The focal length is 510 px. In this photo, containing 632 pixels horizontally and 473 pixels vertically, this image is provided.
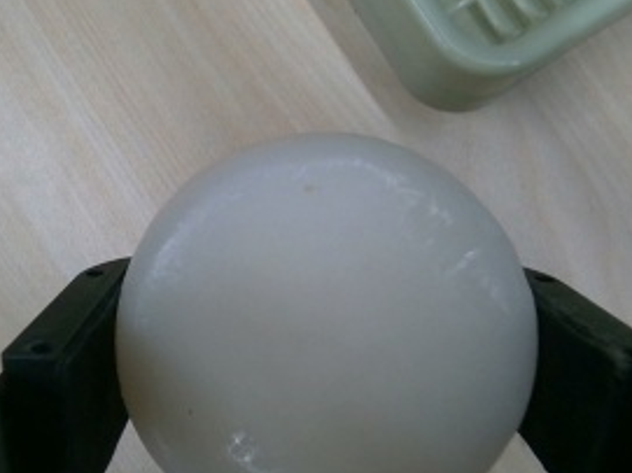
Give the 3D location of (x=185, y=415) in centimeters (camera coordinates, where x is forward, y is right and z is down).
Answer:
(7.4, -2.0, 2.7)

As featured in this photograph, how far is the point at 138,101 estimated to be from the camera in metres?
0.163

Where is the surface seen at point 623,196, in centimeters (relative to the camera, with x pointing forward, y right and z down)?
(17.0, 9.6, -1.2)

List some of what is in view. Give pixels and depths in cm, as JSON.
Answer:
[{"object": "white ball", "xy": [327, 332], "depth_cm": 7.2}]

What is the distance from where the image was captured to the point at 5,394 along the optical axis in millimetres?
61

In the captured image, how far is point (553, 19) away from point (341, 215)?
0.104m

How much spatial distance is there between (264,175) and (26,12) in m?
0.142

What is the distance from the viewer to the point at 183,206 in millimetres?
74

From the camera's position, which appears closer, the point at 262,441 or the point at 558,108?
the point at 262,441

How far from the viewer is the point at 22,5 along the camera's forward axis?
0.161 meters

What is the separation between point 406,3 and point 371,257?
3.54 inches

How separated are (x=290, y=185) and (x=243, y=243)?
0.011 m

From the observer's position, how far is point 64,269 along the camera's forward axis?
0.163 m

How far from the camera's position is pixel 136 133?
0.536 feet

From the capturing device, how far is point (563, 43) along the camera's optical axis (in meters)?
0.141

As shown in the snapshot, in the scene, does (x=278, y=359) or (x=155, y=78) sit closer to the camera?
(x=278, y=359)

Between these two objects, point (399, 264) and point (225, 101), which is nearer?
point (399, 264)

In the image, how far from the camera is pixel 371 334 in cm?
7.2
